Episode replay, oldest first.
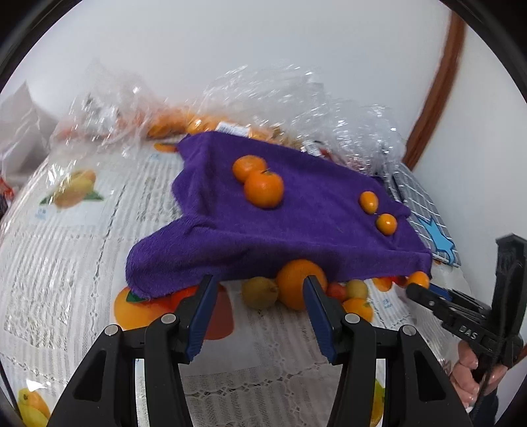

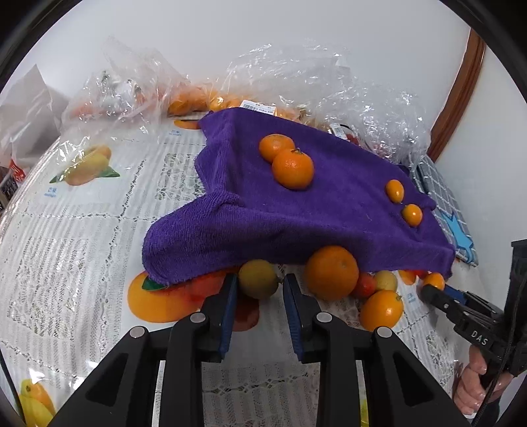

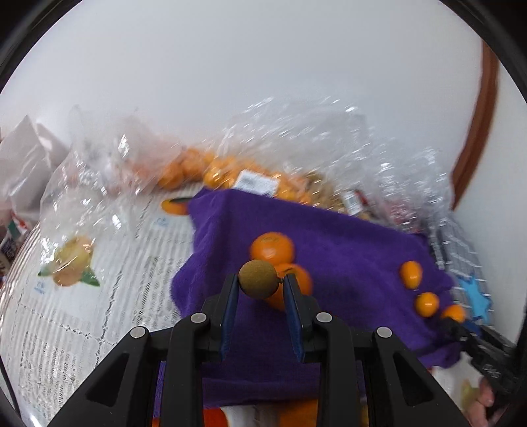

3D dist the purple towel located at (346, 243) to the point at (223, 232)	6.7in.
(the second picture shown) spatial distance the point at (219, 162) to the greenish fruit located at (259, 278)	3.7in.
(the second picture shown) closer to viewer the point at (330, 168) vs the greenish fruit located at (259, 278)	The greenish fruit located at (259, 278).
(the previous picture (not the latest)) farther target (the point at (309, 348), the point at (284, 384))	The point at (284, 384).
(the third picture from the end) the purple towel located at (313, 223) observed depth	9.2in.
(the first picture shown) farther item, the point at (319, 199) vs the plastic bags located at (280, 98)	The plastic bags located at (280, 98).
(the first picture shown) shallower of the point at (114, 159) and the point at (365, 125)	The point at (114, 159).
